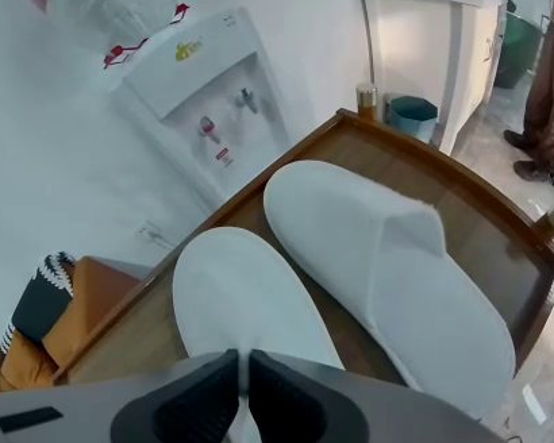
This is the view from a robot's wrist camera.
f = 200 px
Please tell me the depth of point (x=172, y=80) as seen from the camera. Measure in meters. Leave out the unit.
0.293

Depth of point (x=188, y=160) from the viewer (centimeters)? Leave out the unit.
41.1

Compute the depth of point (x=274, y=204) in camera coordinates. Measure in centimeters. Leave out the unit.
19.6

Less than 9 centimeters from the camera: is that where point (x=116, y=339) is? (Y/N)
N

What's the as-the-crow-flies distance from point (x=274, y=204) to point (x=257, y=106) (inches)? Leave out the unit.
13.9

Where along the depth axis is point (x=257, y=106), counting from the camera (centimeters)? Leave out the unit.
44.3

